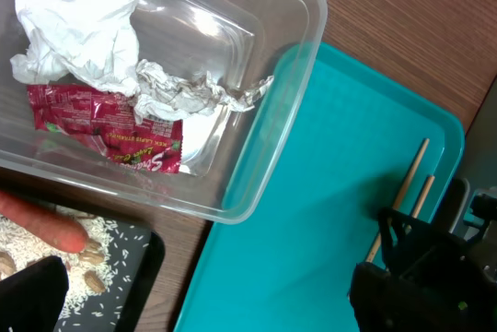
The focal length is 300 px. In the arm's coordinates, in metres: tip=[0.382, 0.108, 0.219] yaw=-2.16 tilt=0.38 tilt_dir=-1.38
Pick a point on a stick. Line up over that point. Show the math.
Stick: at (410, 175)
Where the gripper would land: (153, 167)
Offset right in the image ≈ 0.344 m
Offset up in the image ≈ -0.034 m
Image right, in the arm's axes = (cos(yaw), sin(yaw)) = (cos(-2.16), sin(-2.16)) = (-0.556, -0.831)
Image up, in the arm's axes = (-sin(yaw), cos(yaw)) = (0.831, -0.556)
Move = offset right · image right + offset up · image up = 0.344 · (-0.556, -0.831) + (-0.034) · (0.831, -0.556) = (-0.220, -0.267) m
Target = tip + move = (0.382, 0.108) + (-0.220, -0.267) = (0.162, -0.159) m
Distance to move = √((-0.220)² + (-0.267)²) = 0.346 m
Lined up before the move (within 0.02 m)? 0.346 ≥ 0.02, so no
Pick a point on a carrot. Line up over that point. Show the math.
Carrot: at (63, 233)
Where the gripper would land: (153, 167)
Offset right in the image ≈ -0.081 m
Offset up in the image ≈ -0.060 m
Image right, in the arm's axes = (cos(yaw), sin(yaw)) = (cos(-2.16), sin(-2.16)) = (-0.556, -0.831)
Image up, in the arm's axes = (-sin(yaw), cos(yaw)) = (0.831, -0.556)
Move = offset right · image right + offset up · image up = -0.081 · (-0.556, -0.831) + (-0.060) · (0.831, -0.556) = (-0.005, 0.101) m
Target = tip + move = (0.382, 0.108) + (-0.005, 0.101) = (0.377, 0.209) m
Distance to move = √((-0.005)² + 0.101²) = 0.101 m
Lined up before the move (within 0.02 m)? 0.101 ≥ 0.02, so no
